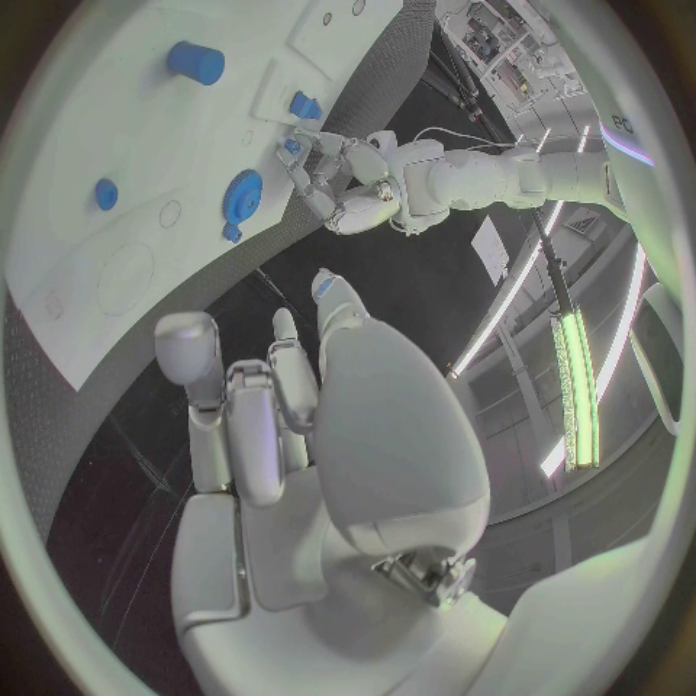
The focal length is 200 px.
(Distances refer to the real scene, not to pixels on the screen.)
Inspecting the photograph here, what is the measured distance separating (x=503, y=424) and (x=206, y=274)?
9.184 ft

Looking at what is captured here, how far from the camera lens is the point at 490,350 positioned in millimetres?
2153

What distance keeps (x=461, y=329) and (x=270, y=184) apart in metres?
1.144

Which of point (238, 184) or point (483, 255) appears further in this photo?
point (483, 255)

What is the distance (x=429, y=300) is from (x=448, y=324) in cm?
17.6

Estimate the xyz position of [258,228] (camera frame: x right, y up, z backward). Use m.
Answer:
(-0.148, 0.172, -0.312)

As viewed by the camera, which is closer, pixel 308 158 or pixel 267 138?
pixel 267 138

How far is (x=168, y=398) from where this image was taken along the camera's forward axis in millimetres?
545

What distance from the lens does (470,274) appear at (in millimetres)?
946

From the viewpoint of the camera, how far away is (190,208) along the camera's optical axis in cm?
14.4

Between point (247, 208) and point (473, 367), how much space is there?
2996mm

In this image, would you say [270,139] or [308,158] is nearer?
[270,139]

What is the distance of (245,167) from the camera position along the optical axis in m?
0.179

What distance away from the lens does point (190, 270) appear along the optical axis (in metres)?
0.202

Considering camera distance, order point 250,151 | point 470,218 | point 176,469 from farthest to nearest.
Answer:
point 470,218 > point 176,469 > point 250,151

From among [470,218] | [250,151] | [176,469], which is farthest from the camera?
[470,218]

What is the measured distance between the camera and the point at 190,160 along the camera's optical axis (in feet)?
0.356

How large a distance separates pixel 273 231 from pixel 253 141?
8.80 inches

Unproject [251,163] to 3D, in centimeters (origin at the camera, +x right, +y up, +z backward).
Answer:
(-10.8, 17.8, -18.2)

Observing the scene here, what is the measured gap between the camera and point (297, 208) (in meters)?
0.412

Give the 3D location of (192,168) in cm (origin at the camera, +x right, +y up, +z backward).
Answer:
(-13.3, 12.8, -11.6)

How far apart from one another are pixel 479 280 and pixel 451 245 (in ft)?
0.833

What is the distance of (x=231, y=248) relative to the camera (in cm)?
26.7
